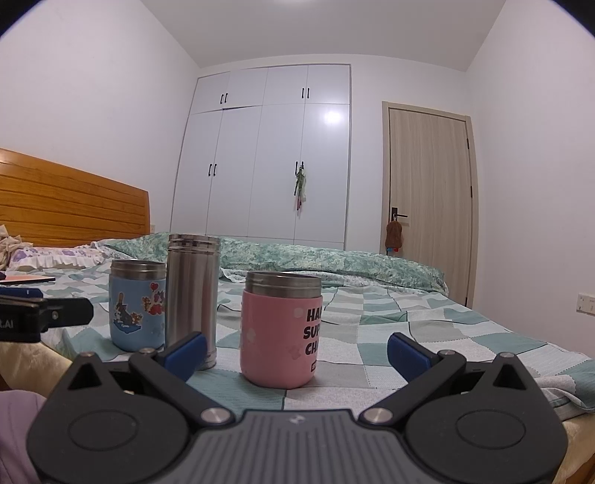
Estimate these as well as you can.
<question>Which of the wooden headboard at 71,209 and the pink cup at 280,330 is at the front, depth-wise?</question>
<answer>The pink cup</answer>
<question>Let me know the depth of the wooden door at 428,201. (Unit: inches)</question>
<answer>86.6in</answer>
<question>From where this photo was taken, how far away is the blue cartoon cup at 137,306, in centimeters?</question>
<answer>28.9cm</answer>
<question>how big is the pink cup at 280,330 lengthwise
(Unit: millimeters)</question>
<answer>113mm</answer>
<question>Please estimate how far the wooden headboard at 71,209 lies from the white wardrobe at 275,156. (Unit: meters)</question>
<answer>1.785m</answer>
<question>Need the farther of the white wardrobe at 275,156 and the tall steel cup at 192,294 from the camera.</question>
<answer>The white wardrobe</answer>
